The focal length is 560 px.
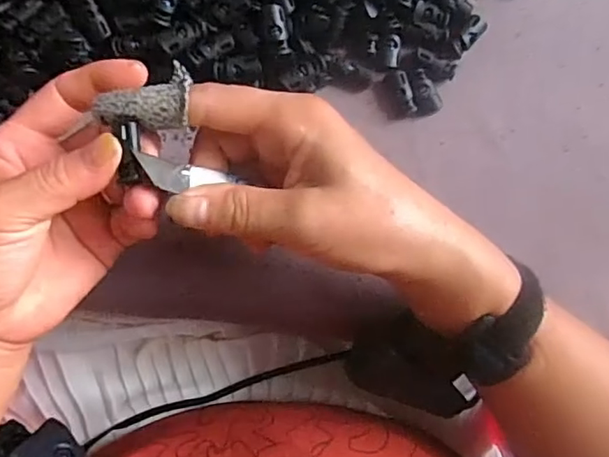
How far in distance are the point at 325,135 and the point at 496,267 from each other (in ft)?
0.333

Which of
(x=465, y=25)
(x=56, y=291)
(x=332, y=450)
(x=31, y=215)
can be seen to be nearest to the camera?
(x=31, y=215)

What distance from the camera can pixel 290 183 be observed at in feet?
0.806

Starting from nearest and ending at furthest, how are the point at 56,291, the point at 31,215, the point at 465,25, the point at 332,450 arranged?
the point at 31,215 → the point at 56,291 → the point at 332,450 → the point at 465,25

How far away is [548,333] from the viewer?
269 millimetres

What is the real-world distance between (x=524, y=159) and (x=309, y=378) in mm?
198

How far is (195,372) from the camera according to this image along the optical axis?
0.383 meters

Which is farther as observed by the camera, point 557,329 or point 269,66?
point 269,66

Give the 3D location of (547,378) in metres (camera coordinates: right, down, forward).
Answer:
(0.120, 0.074, 0.269)

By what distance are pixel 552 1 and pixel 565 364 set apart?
230mm

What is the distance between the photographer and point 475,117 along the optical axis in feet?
1.128

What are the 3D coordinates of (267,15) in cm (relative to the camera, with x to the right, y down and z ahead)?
(-2.0, -11.7, 31.0)

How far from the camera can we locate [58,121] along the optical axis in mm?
265

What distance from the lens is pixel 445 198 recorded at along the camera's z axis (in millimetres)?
337

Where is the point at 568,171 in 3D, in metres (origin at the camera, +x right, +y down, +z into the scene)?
(0.164, -0.035, 0.339)

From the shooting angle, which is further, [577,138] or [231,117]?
[577,138]

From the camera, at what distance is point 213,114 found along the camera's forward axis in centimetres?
23.9

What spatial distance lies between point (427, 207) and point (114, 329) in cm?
24.4

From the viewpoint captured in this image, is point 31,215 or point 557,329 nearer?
point 31,215

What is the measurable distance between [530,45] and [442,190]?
0.363ft

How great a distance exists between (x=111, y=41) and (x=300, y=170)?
15.1cm

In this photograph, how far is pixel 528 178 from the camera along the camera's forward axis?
34.1 centimetres

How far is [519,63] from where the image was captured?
0.348 meters
